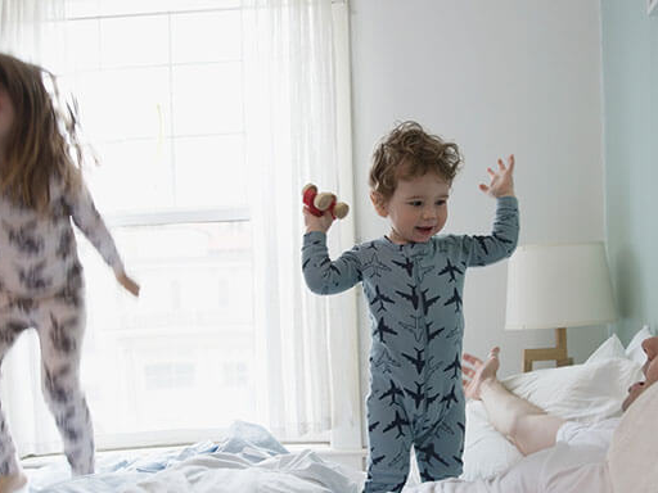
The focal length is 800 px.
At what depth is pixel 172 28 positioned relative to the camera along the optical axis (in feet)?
12.5

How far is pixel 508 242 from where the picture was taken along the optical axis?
1824mm

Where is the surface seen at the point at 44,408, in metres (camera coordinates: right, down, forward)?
(-1.29, 0.74, 3.67)

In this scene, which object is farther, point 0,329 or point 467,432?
point 467,432

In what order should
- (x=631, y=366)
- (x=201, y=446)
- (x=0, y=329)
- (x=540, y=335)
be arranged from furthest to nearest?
(x=540, y=335)
(x=201, y=446)
(x=631, y=366)
(x=0, y=329)

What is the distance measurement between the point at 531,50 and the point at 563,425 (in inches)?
84.3

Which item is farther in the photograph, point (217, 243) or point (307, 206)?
point (217, 243)

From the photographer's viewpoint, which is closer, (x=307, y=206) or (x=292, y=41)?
(x=307, y=206)

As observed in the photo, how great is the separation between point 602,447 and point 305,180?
2352mm

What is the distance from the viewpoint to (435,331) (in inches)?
67.4

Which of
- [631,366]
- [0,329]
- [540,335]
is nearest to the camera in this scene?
[0,329]

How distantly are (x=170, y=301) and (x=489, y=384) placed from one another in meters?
1.92

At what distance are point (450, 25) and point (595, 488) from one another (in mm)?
2824

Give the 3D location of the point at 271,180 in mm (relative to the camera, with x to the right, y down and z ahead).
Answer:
(-256, -296, 3598)

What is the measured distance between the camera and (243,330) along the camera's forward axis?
3863 mm

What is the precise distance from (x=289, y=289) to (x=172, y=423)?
3.03 feet

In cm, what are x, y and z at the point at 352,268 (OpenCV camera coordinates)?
(5, 5, 176)

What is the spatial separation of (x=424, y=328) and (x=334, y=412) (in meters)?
1.95

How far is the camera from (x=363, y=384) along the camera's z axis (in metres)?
3.65

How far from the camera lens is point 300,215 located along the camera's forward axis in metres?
3.60

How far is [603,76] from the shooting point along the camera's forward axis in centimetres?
349

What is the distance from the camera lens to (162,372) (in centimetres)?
390

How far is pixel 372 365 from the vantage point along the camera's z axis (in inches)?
69.0
